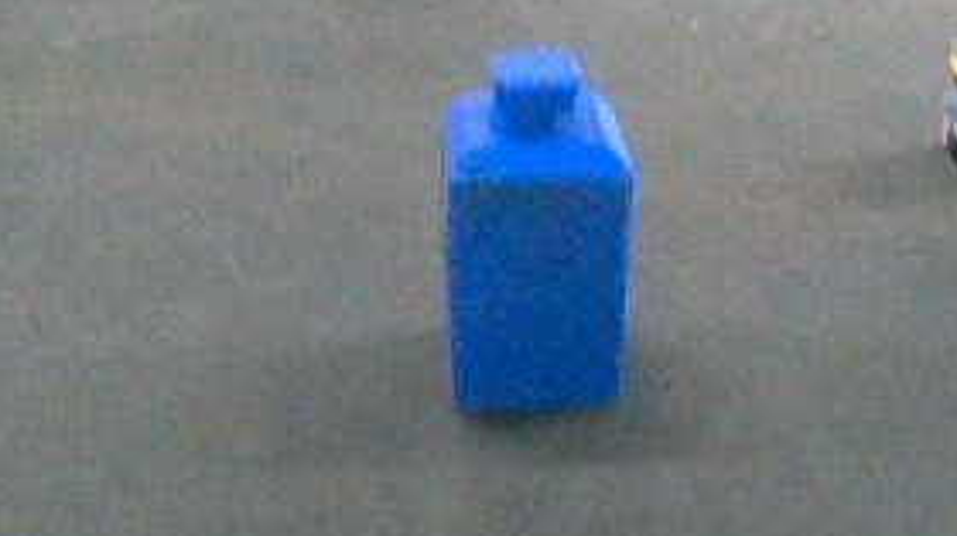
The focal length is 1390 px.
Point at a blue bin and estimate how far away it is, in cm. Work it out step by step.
Pixel: (541, 175)
Endpoints: (540, 49), (540, 407)
Apparent size = 407 − 49 = 358 px
True size ≈ 9.6 cm
Distance from the camera = focal length × true size / apparent size = 1390 × 9.6 / 358 = 37.3 cm
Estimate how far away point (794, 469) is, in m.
0.356
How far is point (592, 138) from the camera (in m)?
0.350
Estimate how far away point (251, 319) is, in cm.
42.1
